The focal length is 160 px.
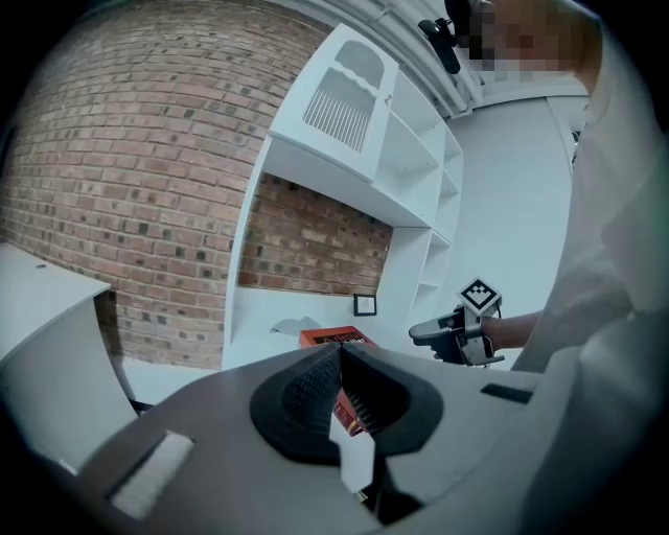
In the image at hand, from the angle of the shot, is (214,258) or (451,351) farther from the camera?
(214,258)

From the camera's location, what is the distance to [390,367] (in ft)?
0.234

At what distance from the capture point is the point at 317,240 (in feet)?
2.344

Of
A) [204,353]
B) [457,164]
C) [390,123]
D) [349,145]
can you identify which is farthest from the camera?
[457,164]

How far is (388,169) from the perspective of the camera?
74.8 cm

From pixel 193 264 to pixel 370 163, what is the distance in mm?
702

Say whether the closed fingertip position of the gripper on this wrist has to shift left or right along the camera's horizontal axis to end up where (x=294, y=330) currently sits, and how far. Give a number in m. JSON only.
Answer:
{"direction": "left", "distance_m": 0.146}

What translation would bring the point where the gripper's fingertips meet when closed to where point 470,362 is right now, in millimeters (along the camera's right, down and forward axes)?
(232, 121, 97)

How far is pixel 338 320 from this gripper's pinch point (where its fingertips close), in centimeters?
59.1

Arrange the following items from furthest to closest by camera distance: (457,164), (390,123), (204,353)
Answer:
(457,164) > (204,353) > (390,123)

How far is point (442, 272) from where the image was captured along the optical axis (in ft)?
2.692

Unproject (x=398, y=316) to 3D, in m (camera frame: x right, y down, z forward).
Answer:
(0.301, 0.251, 0.731)

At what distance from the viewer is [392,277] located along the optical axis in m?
0.801

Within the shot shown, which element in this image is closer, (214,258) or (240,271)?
(214,258)

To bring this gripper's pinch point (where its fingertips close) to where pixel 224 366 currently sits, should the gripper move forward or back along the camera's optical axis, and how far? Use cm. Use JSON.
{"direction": "forward", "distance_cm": 14.9}

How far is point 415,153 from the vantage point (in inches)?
23.39

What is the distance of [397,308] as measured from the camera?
74.3cm

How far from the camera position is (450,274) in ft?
3.467

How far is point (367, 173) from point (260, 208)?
1.379 ft

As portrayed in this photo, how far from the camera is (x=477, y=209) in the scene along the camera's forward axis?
91.7 centimetres

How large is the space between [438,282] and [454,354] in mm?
700

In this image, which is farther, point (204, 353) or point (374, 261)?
point (374, 261)

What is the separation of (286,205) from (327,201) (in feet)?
0.626

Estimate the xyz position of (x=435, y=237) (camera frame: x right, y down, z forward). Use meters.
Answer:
(0.494, -0.141, 0.720)

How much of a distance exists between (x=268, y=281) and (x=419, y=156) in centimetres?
89.6

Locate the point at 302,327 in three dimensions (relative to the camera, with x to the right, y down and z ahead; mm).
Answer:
(-116, 205, 492)

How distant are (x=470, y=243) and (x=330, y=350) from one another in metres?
1.316
